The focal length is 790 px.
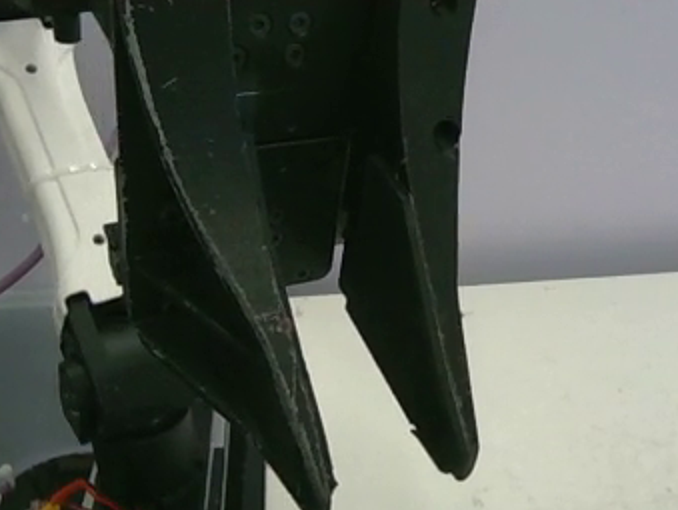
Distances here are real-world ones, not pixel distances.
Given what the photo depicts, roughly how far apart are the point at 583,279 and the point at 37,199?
518 mm

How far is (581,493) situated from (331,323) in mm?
285

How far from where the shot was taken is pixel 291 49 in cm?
18.5

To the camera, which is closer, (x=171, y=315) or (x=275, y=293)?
(x=275, y=293)

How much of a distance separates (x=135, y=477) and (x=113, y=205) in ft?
0.53

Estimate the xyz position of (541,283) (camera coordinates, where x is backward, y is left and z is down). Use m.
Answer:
(-0.765, -0.200, 0.027)

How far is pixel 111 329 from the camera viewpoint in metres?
0.44

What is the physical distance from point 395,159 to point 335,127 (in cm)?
2.8

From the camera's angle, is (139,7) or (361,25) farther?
(361,25)

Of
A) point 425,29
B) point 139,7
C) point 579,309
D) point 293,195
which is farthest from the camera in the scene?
point 579,309

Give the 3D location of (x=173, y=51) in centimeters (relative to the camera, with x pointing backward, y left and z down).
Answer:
(-15.6, 3.2, -4.0)

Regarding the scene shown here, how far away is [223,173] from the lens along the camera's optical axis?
15.9 centimetres

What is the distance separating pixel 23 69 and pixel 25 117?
3.3cm

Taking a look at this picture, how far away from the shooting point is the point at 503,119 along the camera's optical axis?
738mm

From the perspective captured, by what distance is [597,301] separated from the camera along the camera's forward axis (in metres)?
0.73

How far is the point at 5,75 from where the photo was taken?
19.04 inches

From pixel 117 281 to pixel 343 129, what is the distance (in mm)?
273

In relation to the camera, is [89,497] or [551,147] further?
[551,147]

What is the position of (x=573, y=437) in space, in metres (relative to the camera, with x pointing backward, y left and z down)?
(-0.553, -0.168, 0.130)

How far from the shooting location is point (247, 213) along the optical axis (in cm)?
16.1

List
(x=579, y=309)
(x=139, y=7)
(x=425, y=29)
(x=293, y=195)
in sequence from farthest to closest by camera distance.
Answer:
(x=579, y=309) > (x=293, y=195) > (x=425, y=29) > (x=139, y=7)

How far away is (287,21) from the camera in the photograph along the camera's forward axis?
181 millimetres

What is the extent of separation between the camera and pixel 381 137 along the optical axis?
18.7 cm
